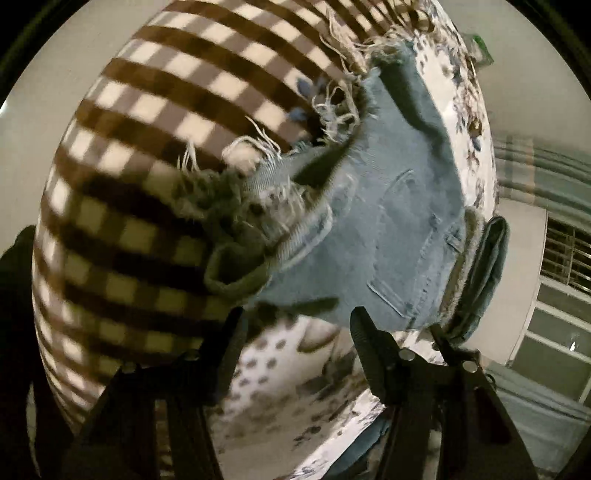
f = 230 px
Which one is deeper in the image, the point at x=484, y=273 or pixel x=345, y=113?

the point at x=484, y=273

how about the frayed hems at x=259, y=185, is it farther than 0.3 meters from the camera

no

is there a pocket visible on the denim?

yes, there's a pocket stitched onto the denim.

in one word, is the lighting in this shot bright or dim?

dim

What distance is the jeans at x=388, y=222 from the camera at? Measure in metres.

about 0.216 meters

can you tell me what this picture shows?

a wide-angle view of black gripper fingers over a piece of blue denim clothing with frayed edges, lying on brown checked and floral fabric.

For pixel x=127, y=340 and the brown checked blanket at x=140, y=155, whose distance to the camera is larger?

pixel x=127, y=340

